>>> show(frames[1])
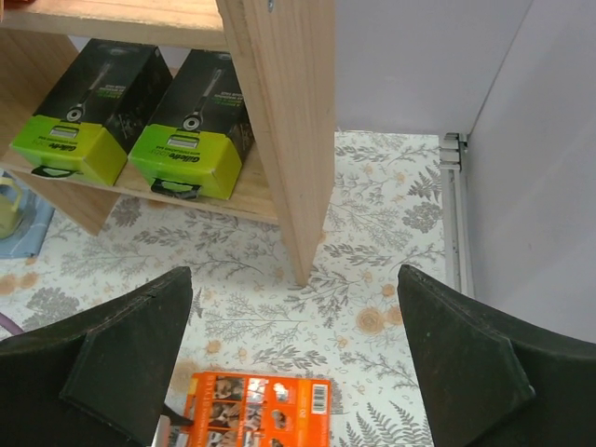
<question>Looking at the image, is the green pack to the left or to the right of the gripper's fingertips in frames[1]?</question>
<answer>left</answer>
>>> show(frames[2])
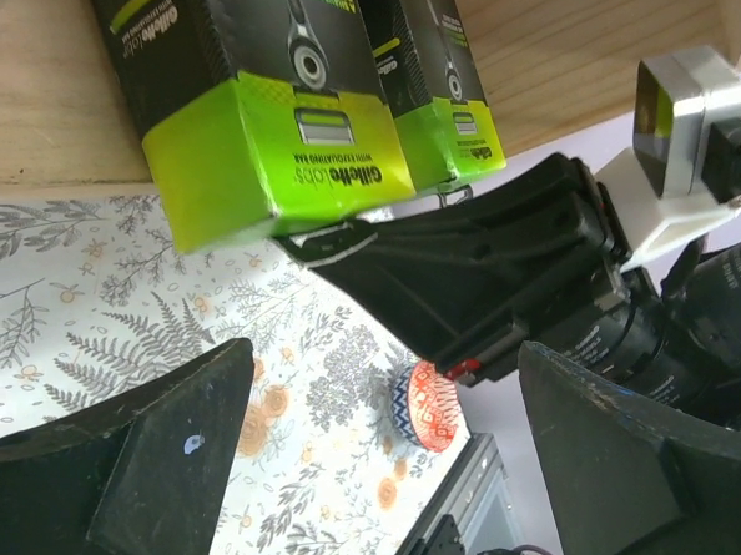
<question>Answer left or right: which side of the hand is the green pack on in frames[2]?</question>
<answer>left</answer>
